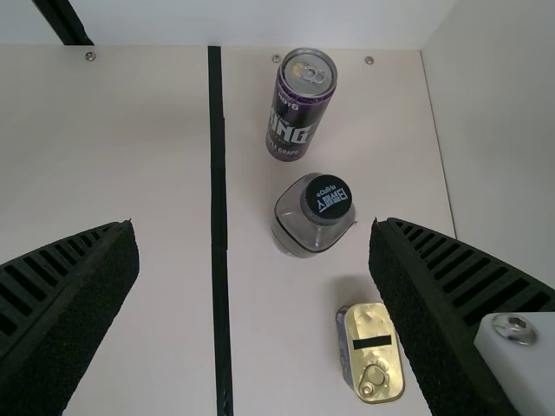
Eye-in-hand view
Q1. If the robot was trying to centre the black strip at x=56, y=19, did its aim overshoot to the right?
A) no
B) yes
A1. B

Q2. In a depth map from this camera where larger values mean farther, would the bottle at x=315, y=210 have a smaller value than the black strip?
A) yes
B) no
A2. A

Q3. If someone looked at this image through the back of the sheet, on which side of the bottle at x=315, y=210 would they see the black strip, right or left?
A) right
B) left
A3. A

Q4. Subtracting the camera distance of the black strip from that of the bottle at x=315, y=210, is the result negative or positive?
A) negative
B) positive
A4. A

